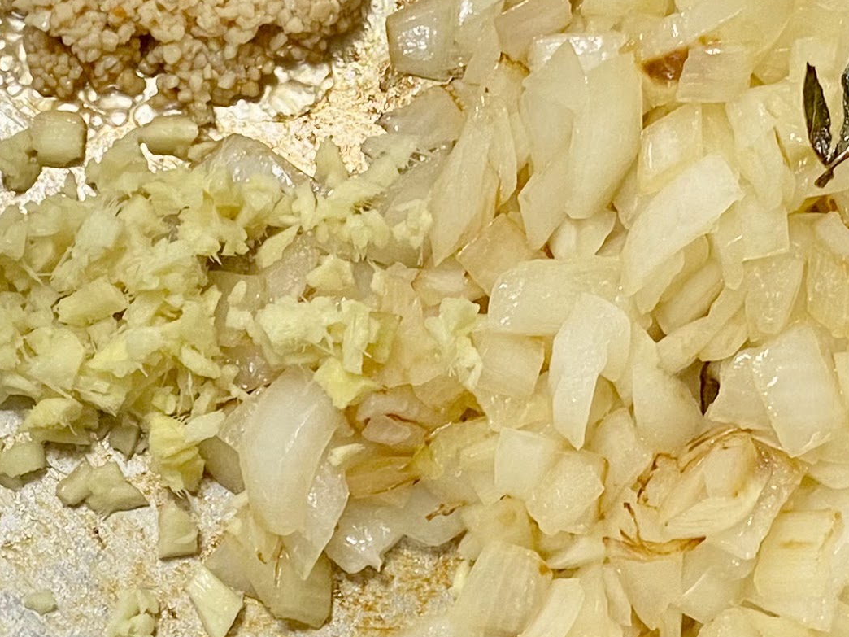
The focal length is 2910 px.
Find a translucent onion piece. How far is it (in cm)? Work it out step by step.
Position in the image: (284, 447)
Edges: (274, 531), (293, 371)
Size in pixels = √((293 - 274)² + (531 - 371)²) = 161 px
True size ≈ 2.3 cm
Depth = focal length × true size / size in pixels = 2910 × 2.3 / 161 = 41.6 cm
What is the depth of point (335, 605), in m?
0.437
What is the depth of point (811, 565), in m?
0.401
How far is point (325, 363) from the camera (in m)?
0.417
